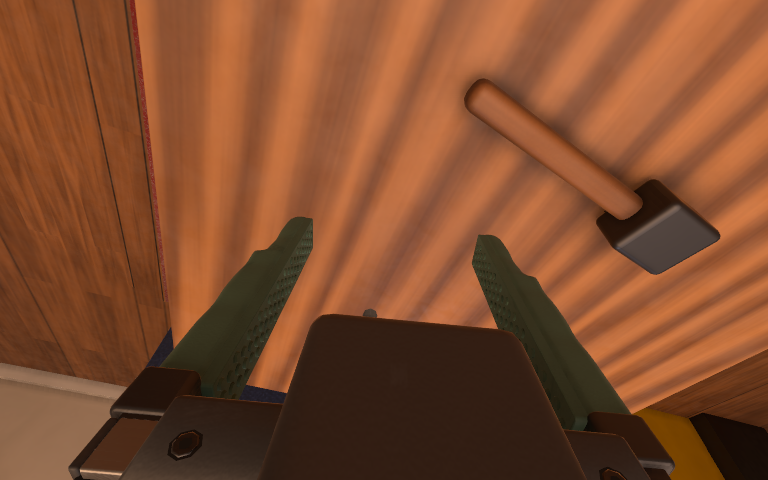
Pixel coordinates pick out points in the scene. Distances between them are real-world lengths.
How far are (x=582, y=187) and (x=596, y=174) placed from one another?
0.50 inches

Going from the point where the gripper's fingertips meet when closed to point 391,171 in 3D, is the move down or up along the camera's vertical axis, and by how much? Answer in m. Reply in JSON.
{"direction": "up", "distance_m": 0.057}

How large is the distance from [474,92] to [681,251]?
210mm

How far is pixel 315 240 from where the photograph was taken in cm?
33.3

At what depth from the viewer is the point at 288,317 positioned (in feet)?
1.374

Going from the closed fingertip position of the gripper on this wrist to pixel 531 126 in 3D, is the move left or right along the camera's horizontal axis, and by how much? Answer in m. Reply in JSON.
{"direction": "right", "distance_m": 0.094}

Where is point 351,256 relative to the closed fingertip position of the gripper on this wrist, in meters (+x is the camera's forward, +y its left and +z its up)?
(0.176, 0.038, -0.016)

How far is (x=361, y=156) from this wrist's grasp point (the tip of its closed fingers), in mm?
126

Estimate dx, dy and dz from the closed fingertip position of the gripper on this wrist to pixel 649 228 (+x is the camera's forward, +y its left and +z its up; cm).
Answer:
(8.6, -19.5, 0.9)

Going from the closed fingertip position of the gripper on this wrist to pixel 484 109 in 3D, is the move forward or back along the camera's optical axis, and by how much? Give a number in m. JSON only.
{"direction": "forward", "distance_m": 0.052}

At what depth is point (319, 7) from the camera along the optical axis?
8.19 inches

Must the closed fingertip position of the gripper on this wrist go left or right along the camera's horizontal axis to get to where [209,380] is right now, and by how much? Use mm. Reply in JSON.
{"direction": "left", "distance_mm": 44}

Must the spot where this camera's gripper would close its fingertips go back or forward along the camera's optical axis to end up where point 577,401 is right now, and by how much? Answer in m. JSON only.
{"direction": "back", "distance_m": 0.089}

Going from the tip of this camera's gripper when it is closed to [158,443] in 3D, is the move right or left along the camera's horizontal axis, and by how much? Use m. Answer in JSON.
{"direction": "left", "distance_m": 0.040}

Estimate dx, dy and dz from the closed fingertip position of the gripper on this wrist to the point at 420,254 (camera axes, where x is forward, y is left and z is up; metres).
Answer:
(0.169, -0.031, -0.014)

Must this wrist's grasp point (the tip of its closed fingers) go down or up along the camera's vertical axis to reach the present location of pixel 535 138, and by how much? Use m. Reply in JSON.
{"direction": "up", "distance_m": 0.070}

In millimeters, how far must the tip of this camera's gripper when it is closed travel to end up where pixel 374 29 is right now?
142

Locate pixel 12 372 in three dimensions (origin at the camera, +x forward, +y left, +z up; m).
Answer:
(2.212, 2.432, -0.867)

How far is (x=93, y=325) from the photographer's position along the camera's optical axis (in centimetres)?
187.9
